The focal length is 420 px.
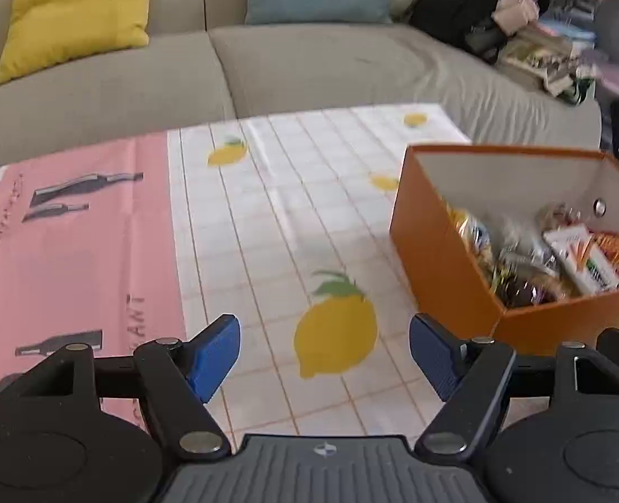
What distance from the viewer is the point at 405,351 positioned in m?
0.357

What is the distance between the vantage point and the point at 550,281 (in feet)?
1.215

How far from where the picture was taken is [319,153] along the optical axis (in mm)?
586

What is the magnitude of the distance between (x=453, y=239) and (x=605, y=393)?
0.244 metres

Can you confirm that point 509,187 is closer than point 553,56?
Yes

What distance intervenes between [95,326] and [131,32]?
857 millimetres

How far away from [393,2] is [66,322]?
1.255m

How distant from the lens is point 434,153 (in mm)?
399

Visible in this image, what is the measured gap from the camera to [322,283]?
0.412 metres

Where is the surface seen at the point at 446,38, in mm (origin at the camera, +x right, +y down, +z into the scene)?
(392, -610, 1029)

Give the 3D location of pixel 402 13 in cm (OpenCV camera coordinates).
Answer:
(29.3, -75.3, 113.6)

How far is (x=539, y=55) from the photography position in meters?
0.917

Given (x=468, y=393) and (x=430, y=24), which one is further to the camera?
(x=430, y=24)

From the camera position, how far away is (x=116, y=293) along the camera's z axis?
389mm

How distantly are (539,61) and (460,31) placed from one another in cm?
24.4

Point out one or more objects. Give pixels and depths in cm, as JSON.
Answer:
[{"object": "yellow cushion", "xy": [78, 7], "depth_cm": 83.1}, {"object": "beige sofa", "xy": [323, 75], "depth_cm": 79.1}, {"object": "tablecloth", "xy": [233, 229], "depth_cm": 46.5}]

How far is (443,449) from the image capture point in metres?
0.059

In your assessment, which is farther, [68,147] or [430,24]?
[430,24]
